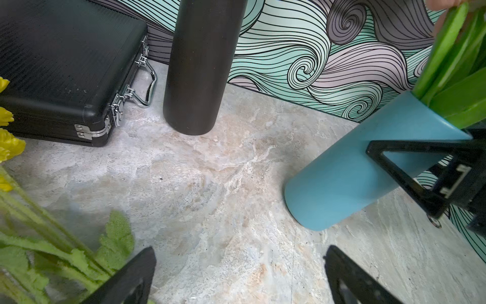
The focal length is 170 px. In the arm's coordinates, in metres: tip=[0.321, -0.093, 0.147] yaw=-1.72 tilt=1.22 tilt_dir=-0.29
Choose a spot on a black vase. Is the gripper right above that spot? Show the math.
Black vase: pixel (208, 24)
Where the gripper would land: (195, 285)
Gap right in the image: about -0.052 m (measured in the arm's xy plane; from this camera angle, the point appears right of the landing spot)
Gap up in the image: about 0.221 m
Image right, in the arm's axes = (cos(yaw), sin(yaw)) = (cos(-1.72), sin(-1.72)) = (-0.149, -0.989)
Image up, in the arm's axes = (-sin(yaw), cos(yaw)) = (0.989, -0.149)
Move = gap right * image right + gap up * image up = -0.052 * (-0.149, -0.989) + 0.221 * (0.989, -0.149) = (0.226, 0.018) m
New position = tip + move = (0.321, -0.093) + (0.226, 0.018) = (0.547, -0.075) m
Distance to move = sqrt(0.226^2 + 0.018^2) = 0.227 m
Lined up (within 0.02 m)? 0.227 >= 0.02, so no
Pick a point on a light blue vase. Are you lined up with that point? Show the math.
Light blue vase: pixel (341, 182)
Where the gripper would land: (195, 285)
Gap right in the image: about 0.160 m
Gap up in the image: about 0.101 m
Image right, in the arm's axes = (cos(yaw), sin(yaw)) = (cos(-1.72), sin(-1.72)) = (-0.149, -0.989)
Image up, in the arm's axes = (-sin(yaw), cos(yaw)) = (0.989, -0.149)
Move = gap right * image right + gap up * image up = 0.160 * (-0.149, -0.989) + 0.101 * (0.989, -0.149) = (0.076, -0.173) m
New position = tip + move = (0.321, -0.093) + (0.076, -0.173) = (0.397, -0.266) m
Distance to move = sqrt(0.076^2 + (-0.173)^2) = 0.189 m
Lined up (within 0.02 m)? 0.189 >= 0.02, so no
